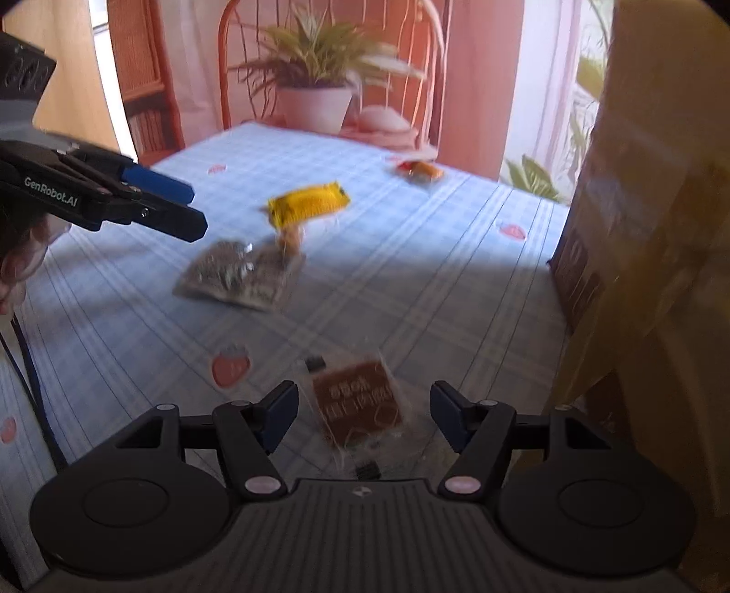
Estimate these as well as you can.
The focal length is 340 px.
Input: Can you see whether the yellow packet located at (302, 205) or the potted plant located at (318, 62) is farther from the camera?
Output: The potted plant
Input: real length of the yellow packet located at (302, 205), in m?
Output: 0.070m
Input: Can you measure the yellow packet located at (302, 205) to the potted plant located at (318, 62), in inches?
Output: 13.5in
